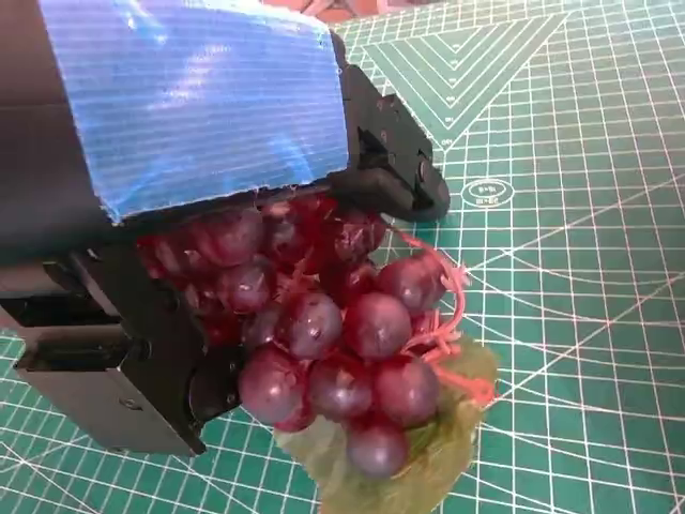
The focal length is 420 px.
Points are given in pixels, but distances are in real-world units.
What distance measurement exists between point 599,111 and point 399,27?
156mm

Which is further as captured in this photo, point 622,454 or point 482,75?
point 482,75

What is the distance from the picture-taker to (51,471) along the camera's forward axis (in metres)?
0.157

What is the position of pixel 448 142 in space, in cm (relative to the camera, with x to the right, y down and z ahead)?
(5.2, -5.6, 20.3)

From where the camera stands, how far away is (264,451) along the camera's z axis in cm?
14.0

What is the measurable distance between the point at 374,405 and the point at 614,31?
236 millimetres

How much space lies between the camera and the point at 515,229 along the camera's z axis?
16.2cm

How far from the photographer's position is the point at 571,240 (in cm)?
15.2

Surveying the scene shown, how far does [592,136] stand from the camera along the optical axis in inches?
7.05

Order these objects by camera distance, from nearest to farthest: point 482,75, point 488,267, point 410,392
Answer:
point 410,392 → point 488,267 → point 482,75

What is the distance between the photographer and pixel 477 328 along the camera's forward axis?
14.2cm

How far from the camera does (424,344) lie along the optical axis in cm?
13.0

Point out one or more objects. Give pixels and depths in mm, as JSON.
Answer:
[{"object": "pale green leaf", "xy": [437, 468], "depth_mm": 117}]

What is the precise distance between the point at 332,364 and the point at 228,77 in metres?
0.073

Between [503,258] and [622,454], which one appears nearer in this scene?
[622,454]

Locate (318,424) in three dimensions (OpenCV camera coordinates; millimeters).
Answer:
(-7, 55, 139)

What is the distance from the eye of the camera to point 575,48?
22.1 centimetres
